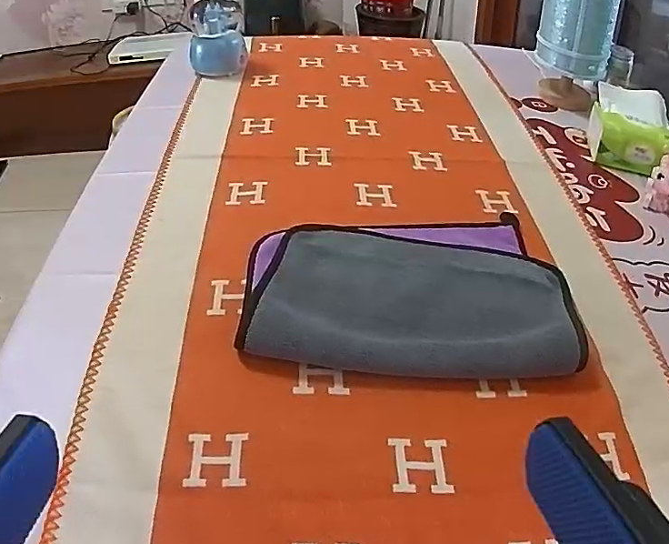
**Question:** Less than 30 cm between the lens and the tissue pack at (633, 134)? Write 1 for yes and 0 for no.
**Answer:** 0

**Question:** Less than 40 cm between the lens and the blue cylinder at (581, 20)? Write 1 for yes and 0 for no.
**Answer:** 0

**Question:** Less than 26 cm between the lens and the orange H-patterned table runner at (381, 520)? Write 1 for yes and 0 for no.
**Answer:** 0

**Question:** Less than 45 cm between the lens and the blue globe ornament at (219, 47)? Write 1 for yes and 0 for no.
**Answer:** 0

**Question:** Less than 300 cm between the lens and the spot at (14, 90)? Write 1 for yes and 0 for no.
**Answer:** 1

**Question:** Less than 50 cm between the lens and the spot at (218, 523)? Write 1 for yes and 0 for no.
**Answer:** 1

